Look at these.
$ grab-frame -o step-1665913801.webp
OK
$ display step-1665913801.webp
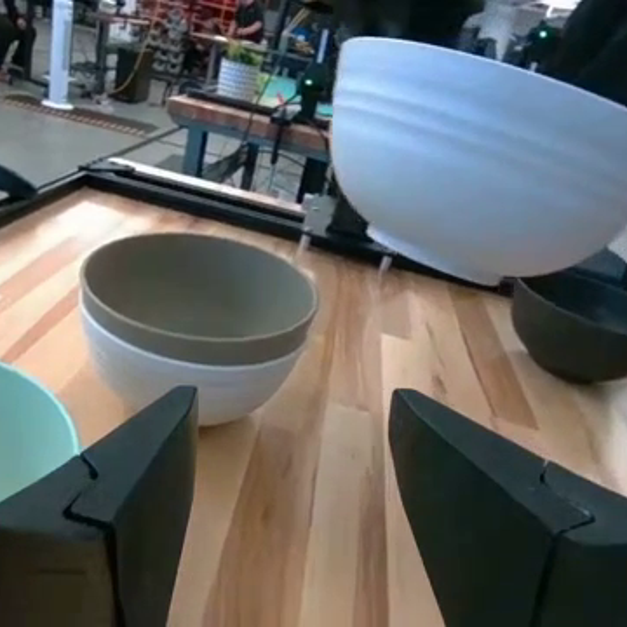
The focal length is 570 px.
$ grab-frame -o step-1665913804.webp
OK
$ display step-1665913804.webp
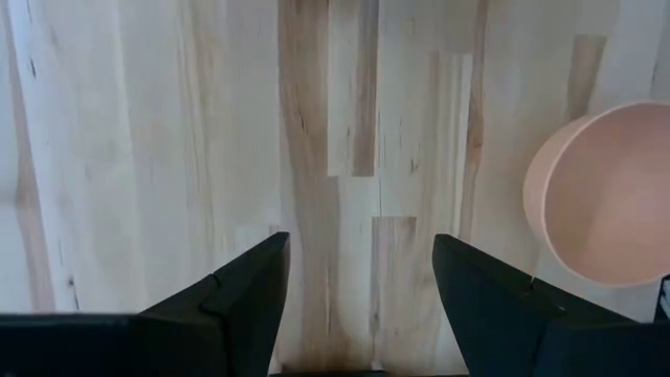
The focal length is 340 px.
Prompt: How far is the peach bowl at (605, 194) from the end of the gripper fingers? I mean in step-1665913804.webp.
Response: Approx. 35.1 cm.

